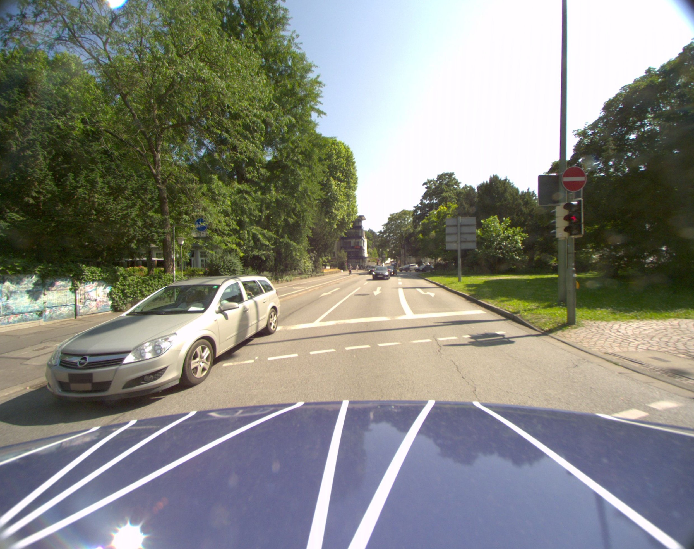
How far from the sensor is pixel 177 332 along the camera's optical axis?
142 inches

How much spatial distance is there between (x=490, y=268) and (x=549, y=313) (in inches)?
1243

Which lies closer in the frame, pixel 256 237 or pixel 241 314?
pixel 241 314

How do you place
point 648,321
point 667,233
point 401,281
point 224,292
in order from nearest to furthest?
1. point 224,292
2. point 648,321
3. point 667,233
4. point 401,281

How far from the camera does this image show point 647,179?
36.3 ft

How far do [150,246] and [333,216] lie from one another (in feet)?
135

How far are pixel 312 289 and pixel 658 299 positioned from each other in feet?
53.1

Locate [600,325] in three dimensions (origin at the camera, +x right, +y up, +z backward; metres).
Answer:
(6.27, -1.26, -6.32)

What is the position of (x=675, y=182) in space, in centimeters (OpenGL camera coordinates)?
(1410, 395, -1093)

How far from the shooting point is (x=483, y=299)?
11.4m

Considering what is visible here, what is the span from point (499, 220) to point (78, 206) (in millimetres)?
34441

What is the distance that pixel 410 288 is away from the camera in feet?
61.2

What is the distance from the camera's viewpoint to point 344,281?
28100 millimetres

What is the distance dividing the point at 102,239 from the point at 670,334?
16.4 meters

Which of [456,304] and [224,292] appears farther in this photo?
[456,304]

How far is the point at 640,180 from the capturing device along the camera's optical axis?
451 inches

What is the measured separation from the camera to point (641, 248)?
10990mm

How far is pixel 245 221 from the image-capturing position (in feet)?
57.0

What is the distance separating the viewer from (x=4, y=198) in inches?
278

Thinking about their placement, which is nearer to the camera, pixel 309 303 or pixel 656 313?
pixel 656 313

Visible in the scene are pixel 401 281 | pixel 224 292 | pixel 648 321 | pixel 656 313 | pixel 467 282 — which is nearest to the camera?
pixel 224 292

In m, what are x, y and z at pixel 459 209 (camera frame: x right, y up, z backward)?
(14.42, 8.35, -32.68)

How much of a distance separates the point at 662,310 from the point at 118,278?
58.3 ft
